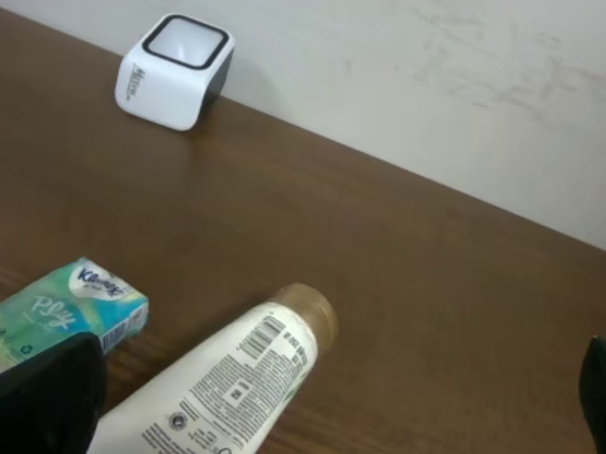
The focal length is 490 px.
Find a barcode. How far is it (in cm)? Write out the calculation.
Location: (253, 346)
Opposite edges: (246, 354), (275, 319)
Size in pixels = sqrt((275 - 246)^2 + (354 - 319)^2) = 45 px
Physical size: about 2.4 cm
Depth = focal length * physical size / size in pixels = 490 * 2.4 / 45 = 26.1 cm
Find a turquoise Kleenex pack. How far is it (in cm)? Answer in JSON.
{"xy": [80, 301], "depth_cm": 26.1}
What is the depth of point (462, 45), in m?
0.56
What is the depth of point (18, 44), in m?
0.57
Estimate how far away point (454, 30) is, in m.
0.56
